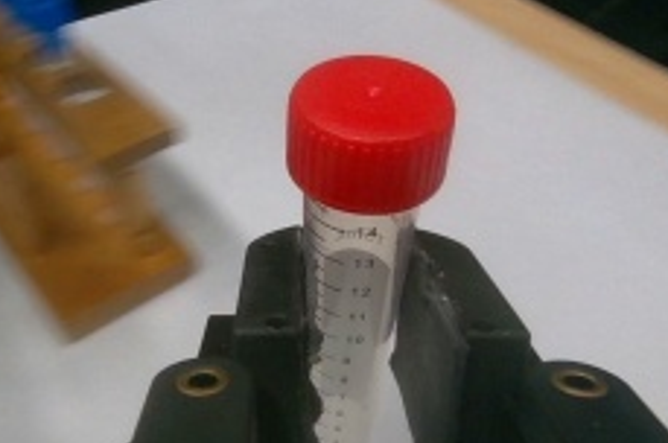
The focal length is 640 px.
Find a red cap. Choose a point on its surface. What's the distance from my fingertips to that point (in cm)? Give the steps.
Where the fingertips would meet: at (340, 287), depth ≈ 11.2 cm
Red cap: at (371, 106), depth ≈ 6.6 cm
Forward = object depth − fingertip depth = 6.6 − 11.2 = -4.6 cm
Right of the fingertips ≈ 0.0 cm
Down from the fingertips ≈ -2.2 cm
Straight-line distance = √(forward² + right² + down²) = √((-4.6)² + 0.0² + (-2.2)²) = 5.1 cm
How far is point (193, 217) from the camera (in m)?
0.328
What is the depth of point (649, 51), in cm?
147.4
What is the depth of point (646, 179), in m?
0.354
